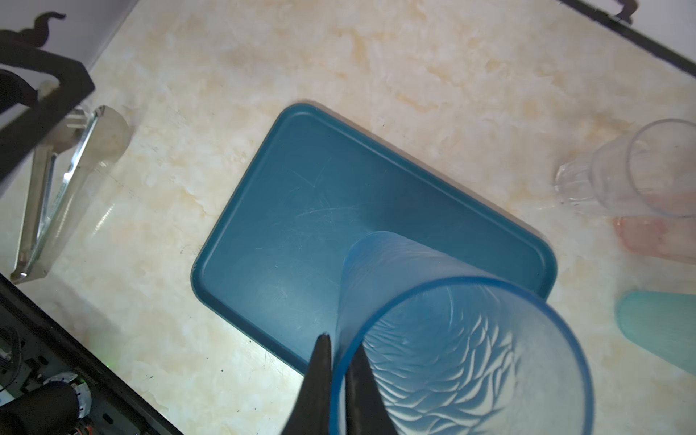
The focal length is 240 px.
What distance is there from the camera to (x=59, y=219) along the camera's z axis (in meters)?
0.310

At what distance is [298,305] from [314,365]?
0.783ft

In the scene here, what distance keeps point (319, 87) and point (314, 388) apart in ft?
1.081

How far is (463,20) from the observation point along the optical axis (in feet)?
1.078

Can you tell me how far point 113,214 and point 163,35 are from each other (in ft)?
0.803

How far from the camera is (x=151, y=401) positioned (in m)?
0.305

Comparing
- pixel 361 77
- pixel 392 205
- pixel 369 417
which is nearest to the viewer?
pixel 369 417

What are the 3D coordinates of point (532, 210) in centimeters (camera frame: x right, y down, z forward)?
(24.0, 0.5, 30.2)

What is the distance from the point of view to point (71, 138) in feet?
1.076

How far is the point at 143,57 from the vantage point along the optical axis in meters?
0.347

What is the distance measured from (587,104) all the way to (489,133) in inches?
5.02

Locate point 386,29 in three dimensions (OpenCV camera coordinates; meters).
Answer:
(0.065, -0.225, 0.333)

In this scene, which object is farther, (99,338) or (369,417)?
(99,338)

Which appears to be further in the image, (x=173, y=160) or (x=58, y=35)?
(x=58, y=35)

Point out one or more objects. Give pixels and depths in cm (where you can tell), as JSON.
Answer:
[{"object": "tray", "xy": [301, 210], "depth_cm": 31.0}, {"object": "blue tumbler", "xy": [470, 358]}]

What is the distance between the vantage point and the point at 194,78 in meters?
0.340

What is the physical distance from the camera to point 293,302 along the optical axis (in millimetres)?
301

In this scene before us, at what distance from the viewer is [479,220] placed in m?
0.299
